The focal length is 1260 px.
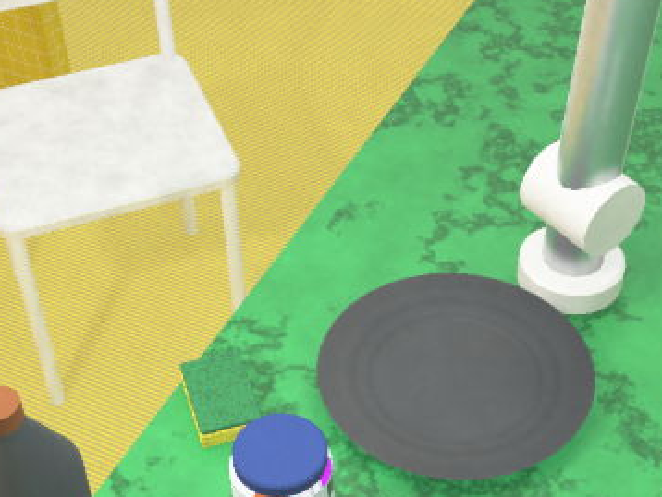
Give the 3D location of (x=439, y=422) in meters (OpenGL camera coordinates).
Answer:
(0.103, -0.165, -1.185)

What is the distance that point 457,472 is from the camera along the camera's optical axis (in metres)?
1.127

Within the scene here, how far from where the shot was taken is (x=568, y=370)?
1218mm

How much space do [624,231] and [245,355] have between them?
0.397m

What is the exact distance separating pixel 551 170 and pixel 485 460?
0.295m

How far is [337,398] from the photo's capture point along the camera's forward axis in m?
1.195

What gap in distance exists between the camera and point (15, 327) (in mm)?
2587

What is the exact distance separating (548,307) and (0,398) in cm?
63.7

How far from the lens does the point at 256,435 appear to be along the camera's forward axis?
101.4 centimetres

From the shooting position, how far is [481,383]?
1.220 metres

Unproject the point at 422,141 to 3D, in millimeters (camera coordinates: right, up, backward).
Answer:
(110, 128, -1510)

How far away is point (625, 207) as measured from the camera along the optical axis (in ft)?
4.015

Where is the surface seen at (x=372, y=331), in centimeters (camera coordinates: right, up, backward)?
(4.2, -8.4, -126.6)

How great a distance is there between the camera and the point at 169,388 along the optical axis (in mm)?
2456

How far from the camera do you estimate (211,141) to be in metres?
2.284
